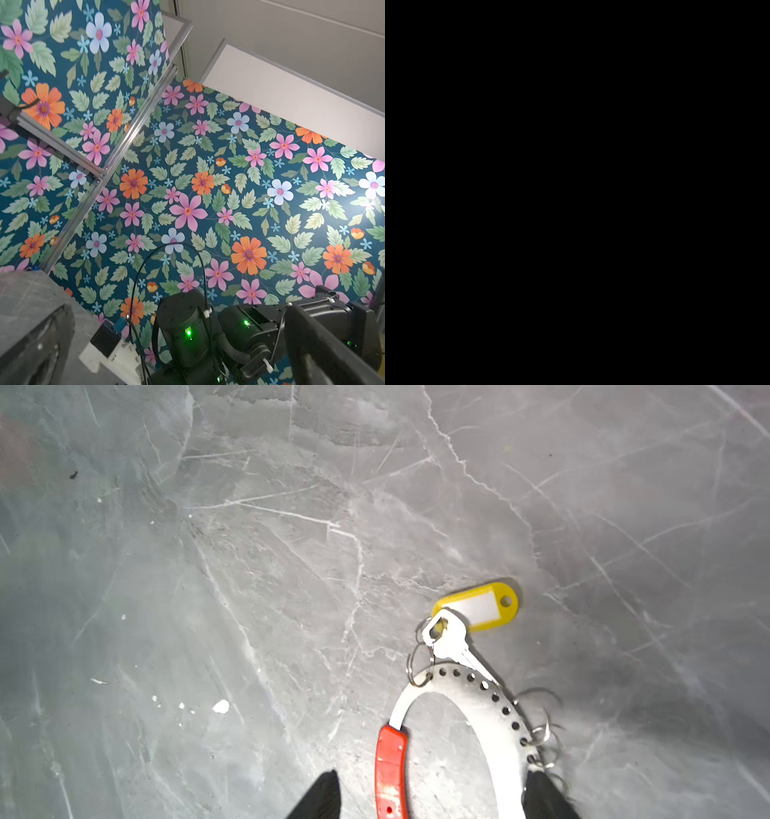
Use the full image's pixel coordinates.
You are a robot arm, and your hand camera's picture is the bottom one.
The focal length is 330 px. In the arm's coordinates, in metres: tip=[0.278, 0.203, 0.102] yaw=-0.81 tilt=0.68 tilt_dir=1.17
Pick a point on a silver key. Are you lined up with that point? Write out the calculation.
Silver key: at (448, 643)
Where the gripper would land if it went straight down: (478, 722)
Error right in the picture ≈ -0.016 m
Error up in the picture ≈ 0.040 m
Picture right, in the arm's axes = (cos(yaw), sin(yaw)) = (cos(-0.81), sin(-0.81)) = (0.689, -0.724)
Picture up, in the arm's axes = (-sin(yaw), cos(yaw)) = (0.724, 0.689)
Move = error right × picture right + error up × picture up = -0.016 × (0.689, -0.724) + 0.040 × (0.724, 0.689) = (0.018, 0.039) m
New position = tip + move = (0.278, 0.203) + (0.018, 0.039) = (0.296, 0.242) m
Length of the move = √(0.018² + 0.039²) = 0.043 m
Lined up (within 0.02 m)? 0.043 ≥ 0.02, so no
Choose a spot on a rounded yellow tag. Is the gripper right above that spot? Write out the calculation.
Rounded yellow tag: at (480, 606)
Where the gripper would land if it went straight down: (478, 722)
Error right in the picture ≈ 0.003 m
Error up in the picture ≈ 0.058 m
Picture right, in the arm's axes = (cos(yaw), sin(yaw)) = (cos(-0.81), sin(-0.81)) = (0.689, -0.724)
Picture up, in the arm's axes = (-sin(yaw), cos(yaw)) = (0.724, 0.689)
Move = error right × picture right + error up × picture up = 0.003 × (0.689, -0.724) + 0.058 × (0.724, 0.689) = (0.044, 0.038) m
New position = tip + move = (0.278, 0.203) + (0.044, 0.038) = (0.322, 0.241) m
Length of the move = √(0.044² + 0.038²) = 0.058 m
Lined up (within 0.02 m)? 0.058 ≥ 0.02, so no
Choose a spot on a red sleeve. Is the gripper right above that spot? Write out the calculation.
Red sleeve: at (391, 816)
Where the gripper would land if it went straight down: (478, 722)
Error right in the picture ≈ -0.048 m
Error up in the picture ≈ -0.048 m
Picture right, in the arm's axes = (cos(yaw), sin(yaw)) = (cos(-0.81), sin(-0.81)) = (0.689, -0.724)
Picture up, in the arm's axes = (-sin(yaw), cos(yaw)) = (0.724, 0.689)
Move = error right × picture right + error up × picture up = -0.048 × (0.689, -0.724) + (-0.048) × (0.724, 0.689) = (-0.068, 0.002) m
New position = tip + move = (0.278, 0.203) + (-0.068, 0.002) = (0.210, 0.205) m
Length of the move = √((-0.068)² + 0.002²) = 0.068 m
Lined up (within 0.02 m)? 0.068 ≥ 0.02, so no
